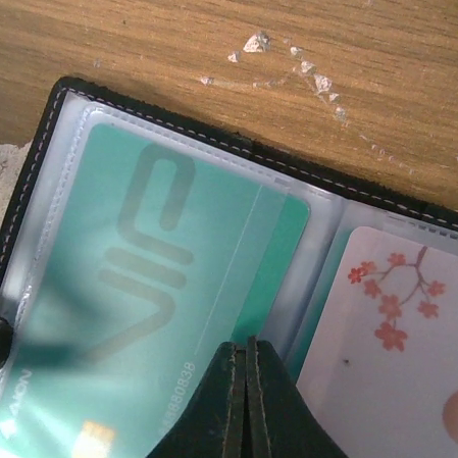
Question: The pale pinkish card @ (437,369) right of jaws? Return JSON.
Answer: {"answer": true}

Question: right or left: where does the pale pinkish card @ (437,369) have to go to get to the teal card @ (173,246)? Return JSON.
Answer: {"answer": "left"}

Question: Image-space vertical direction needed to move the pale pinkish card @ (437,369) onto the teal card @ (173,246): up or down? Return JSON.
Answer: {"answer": "up"}

